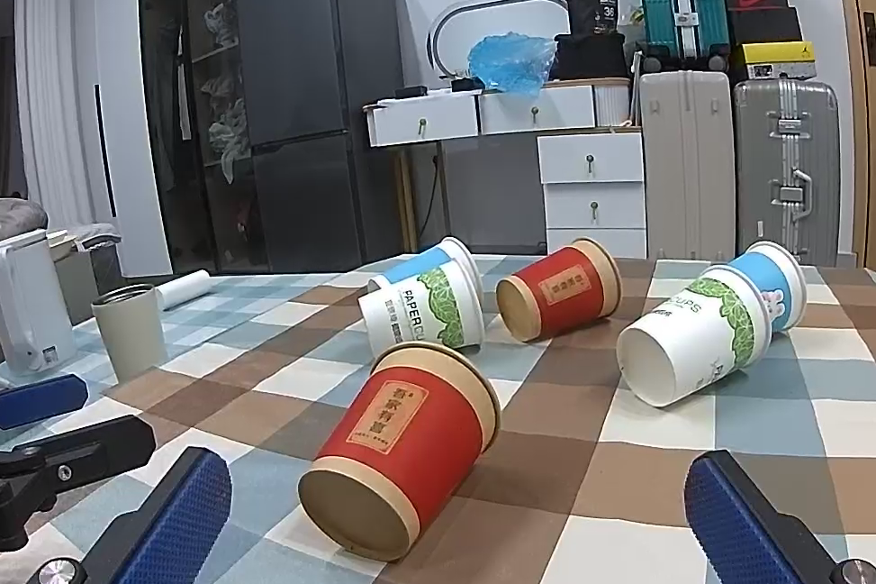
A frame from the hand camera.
To grasp the red paper cup at (569, 288), the gripper must open about 64 mm.
The distance between the lens and the red paper cup at (569, 288) is 446 mm.
At full length, the red paper cup at (569, 288) measures close to 105 mm.
The z-distance from the camera to the white kettle is 727 mm.
The actual distance between the white kettle at (29, 309) and the red paper cup at (569, 288) is close to 862 mm.
